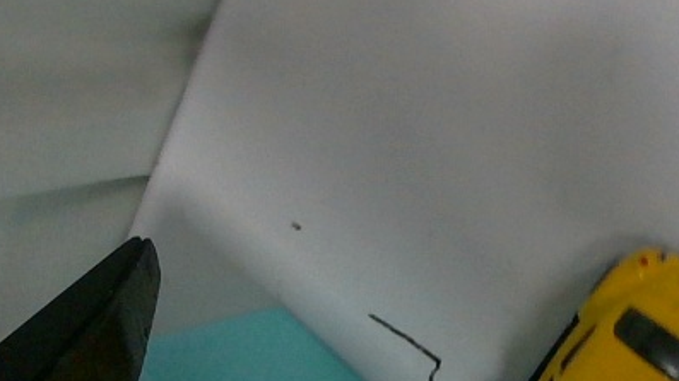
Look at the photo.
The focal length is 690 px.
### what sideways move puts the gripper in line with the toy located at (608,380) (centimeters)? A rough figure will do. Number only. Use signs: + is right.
+6

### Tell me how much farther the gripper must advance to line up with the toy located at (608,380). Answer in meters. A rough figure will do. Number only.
0.05

